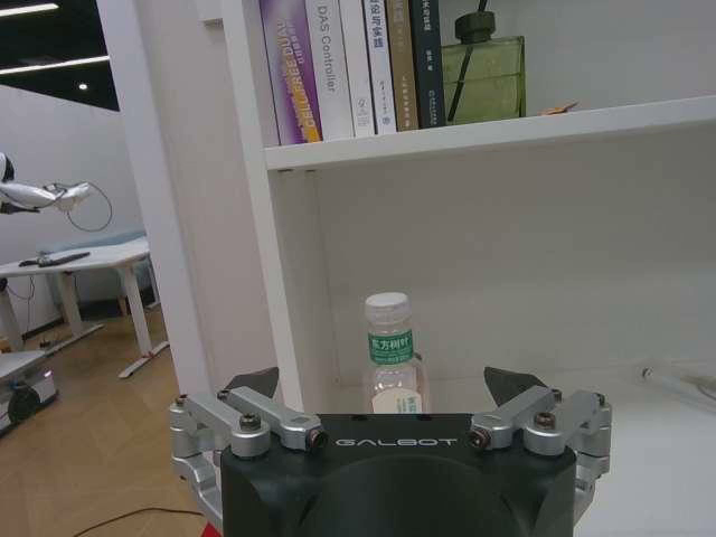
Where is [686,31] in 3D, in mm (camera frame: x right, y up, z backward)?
(411, 304, -541)

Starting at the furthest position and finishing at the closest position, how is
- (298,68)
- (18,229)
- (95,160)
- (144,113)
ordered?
(95,160) > (18,229) > (144,113) > (298,68)

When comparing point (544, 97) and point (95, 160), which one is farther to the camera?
point (95, 160)

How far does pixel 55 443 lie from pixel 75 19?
16.164 feet

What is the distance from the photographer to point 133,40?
22.93 inches

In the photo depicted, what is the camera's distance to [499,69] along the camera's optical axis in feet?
1.474

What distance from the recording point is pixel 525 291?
0.625m

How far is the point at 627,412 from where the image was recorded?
20.72 inches

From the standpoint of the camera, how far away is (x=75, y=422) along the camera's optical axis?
2.166 metres

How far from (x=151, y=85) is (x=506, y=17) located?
47.7cm

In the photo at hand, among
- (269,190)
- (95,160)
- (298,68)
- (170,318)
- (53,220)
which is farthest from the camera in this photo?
(95,160)

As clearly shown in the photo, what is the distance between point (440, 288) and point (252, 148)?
0.358 m

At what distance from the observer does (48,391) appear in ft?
7.802

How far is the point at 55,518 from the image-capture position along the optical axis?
5.013 feet

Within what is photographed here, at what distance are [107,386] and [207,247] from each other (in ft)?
7.668

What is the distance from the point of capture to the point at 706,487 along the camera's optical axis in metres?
0.400

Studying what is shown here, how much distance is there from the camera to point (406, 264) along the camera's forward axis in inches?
24.77

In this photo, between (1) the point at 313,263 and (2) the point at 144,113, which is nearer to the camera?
(1) the point at 313,263

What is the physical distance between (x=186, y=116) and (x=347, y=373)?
17.19 inches

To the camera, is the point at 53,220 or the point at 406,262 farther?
the point at 53,220

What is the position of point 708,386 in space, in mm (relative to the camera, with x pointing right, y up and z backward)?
(432, -137, -532)

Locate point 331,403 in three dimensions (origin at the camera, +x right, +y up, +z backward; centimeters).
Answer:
(-3.4, -17.0, -57.9)

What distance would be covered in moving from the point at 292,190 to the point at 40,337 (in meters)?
3.913
